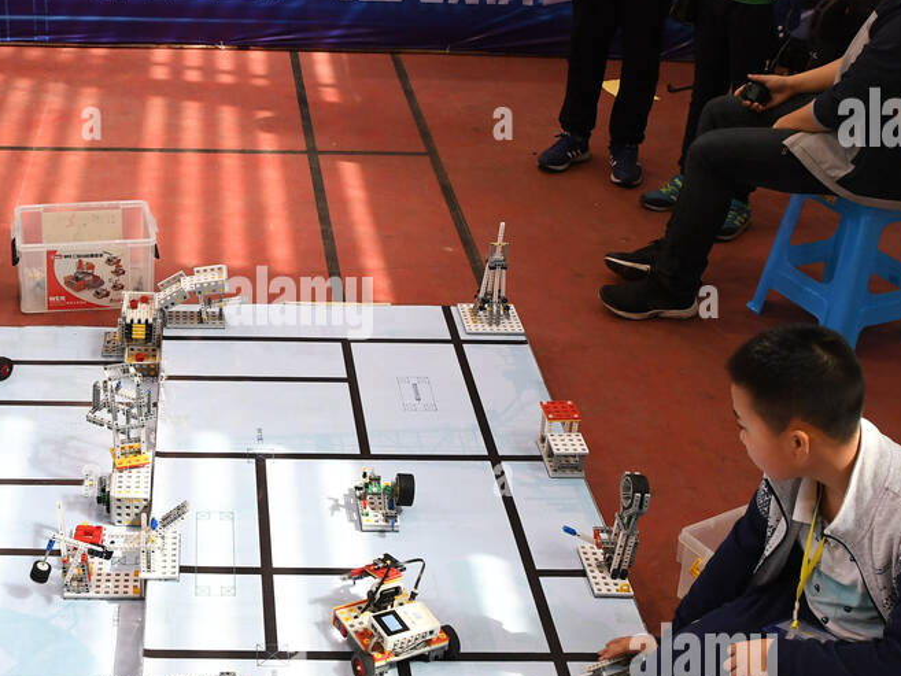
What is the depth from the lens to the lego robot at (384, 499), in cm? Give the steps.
Edges: (371, 468), (371, 531)
Real span across the line of sight ≈ 20.8 cm
Apparent span = 531 − 468 = 63 px
Focal length ≈ 1360 px
Depth = focal length × real span / apparent span = 1360 × 20.8 / 63 = 449.0 cm
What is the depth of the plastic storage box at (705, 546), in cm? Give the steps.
Edges: (744, 507), (678, 599)
Real span across the line of sight ≈ 36.5 cm
Apparent span = √((744 − 678)² + (599 − 507)²) = 113 px
Depth = focal length × real span / apparent span = 1360 × 36.5 / 113 = 439.3 cm
